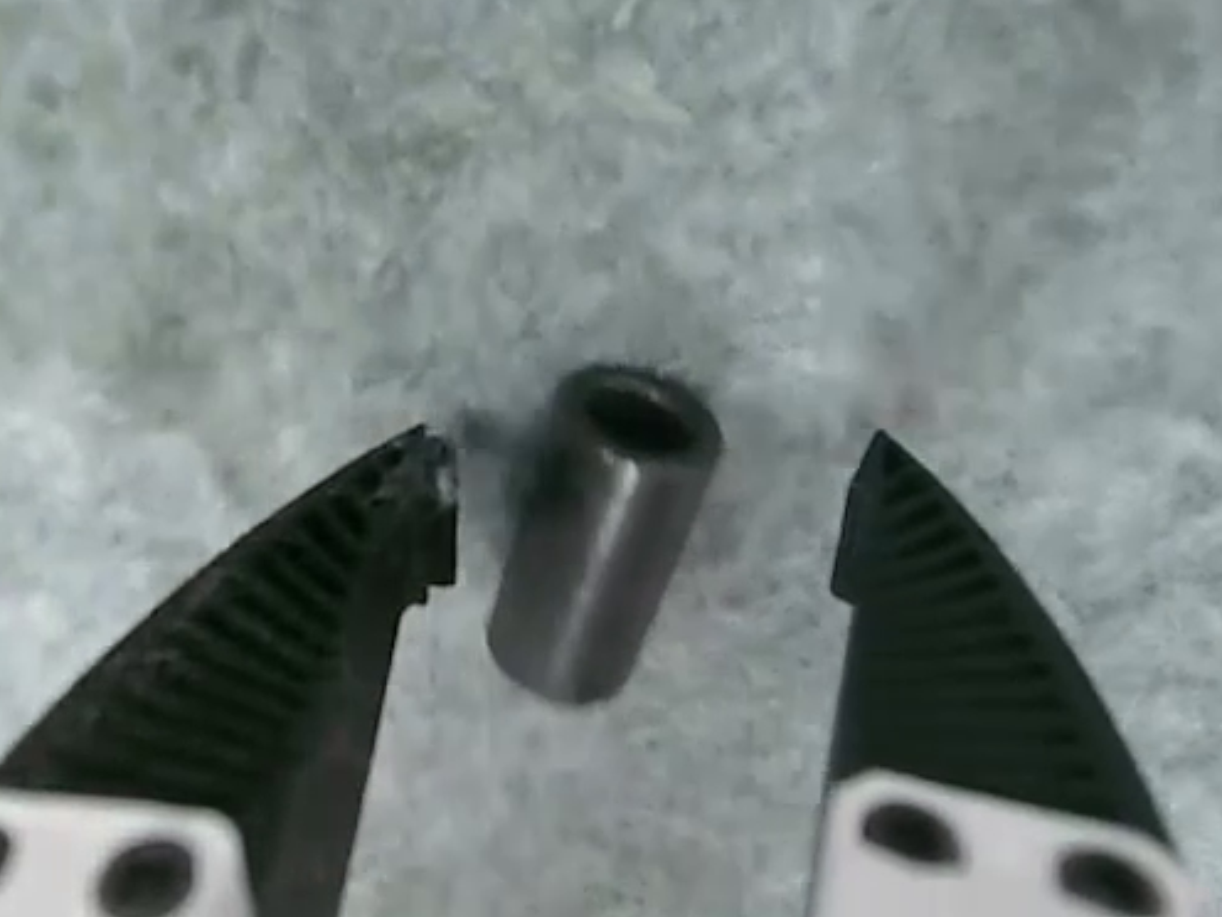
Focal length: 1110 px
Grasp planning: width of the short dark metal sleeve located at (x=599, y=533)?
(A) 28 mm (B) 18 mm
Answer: (B) 18 mm
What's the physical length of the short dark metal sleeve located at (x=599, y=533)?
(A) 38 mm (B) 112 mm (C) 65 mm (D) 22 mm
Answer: (A) 38 mm
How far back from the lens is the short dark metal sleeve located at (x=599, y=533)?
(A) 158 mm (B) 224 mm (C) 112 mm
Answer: (C) 112 mm
